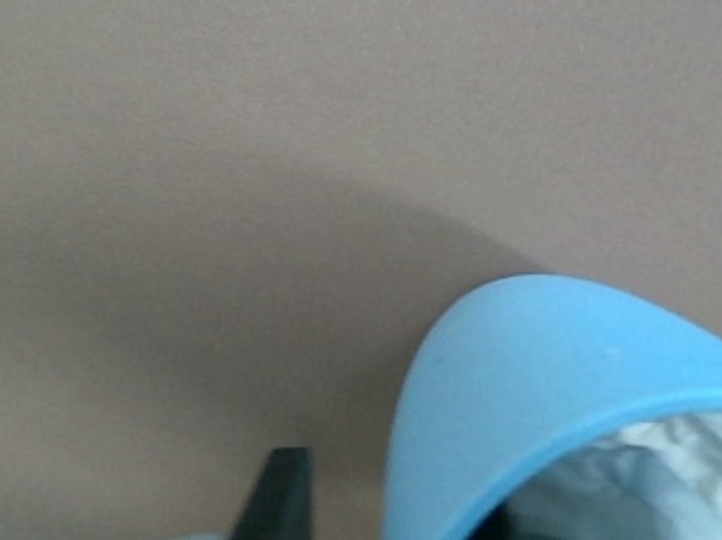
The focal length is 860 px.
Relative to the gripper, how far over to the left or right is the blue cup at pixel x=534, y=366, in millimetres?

Just about 27 mm right.

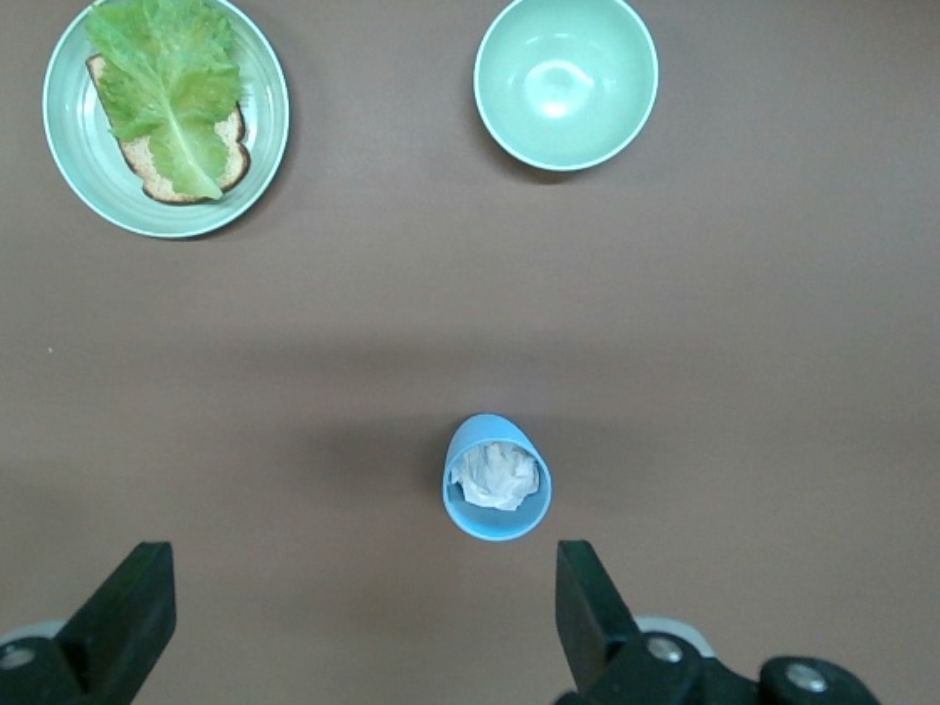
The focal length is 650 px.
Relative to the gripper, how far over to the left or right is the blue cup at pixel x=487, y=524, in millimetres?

Just about 69 mm right.

